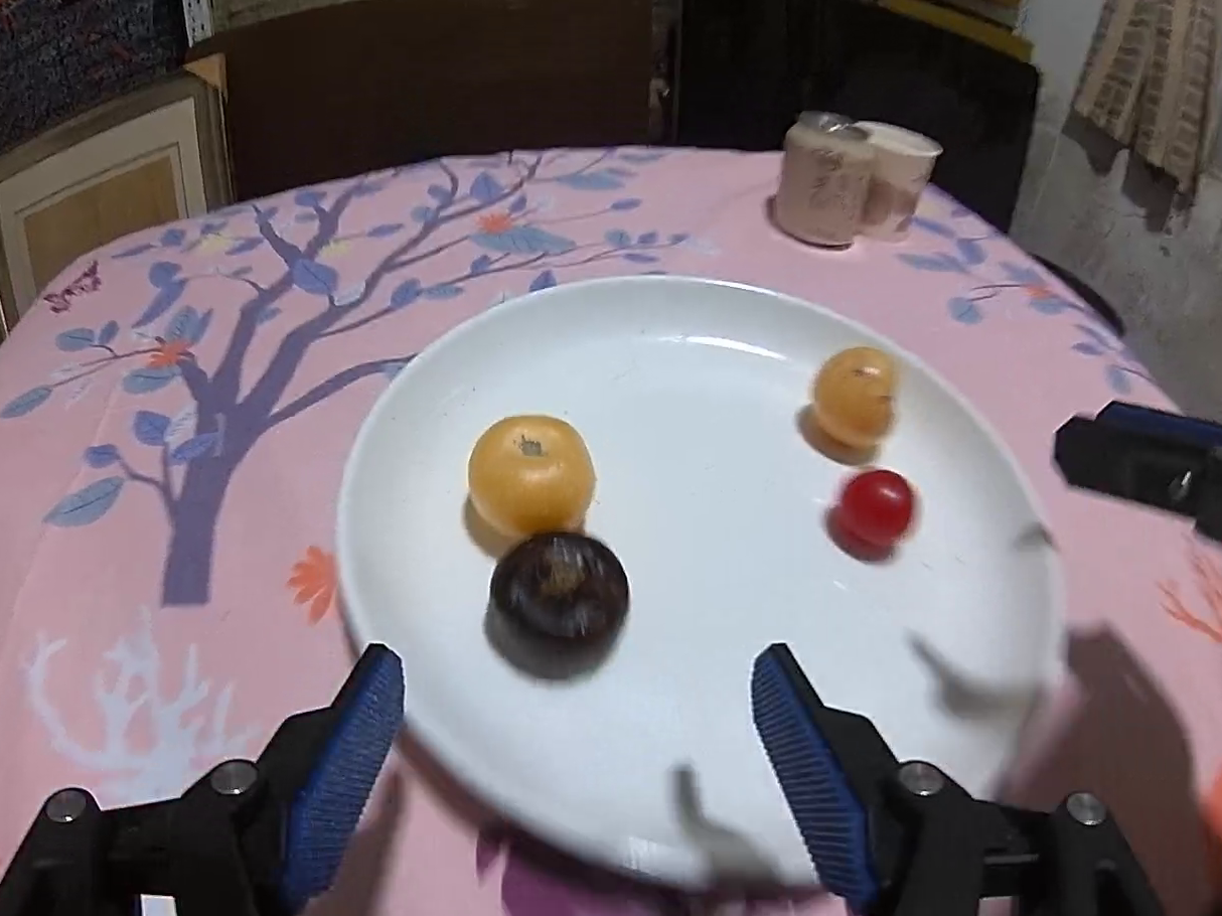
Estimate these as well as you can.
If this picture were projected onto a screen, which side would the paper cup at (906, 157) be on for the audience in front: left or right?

right

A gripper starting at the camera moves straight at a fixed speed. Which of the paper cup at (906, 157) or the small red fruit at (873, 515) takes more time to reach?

the paper cup

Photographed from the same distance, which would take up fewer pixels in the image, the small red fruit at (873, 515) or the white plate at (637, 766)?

the small red fruit

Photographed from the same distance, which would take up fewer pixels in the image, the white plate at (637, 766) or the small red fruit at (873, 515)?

the small red fruit

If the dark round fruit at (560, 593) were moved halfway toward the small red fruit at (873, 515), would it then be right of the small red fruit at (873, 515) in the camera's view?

no

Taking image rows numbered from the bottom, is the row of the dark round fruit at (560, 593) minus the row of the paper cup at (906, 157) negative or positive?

negative

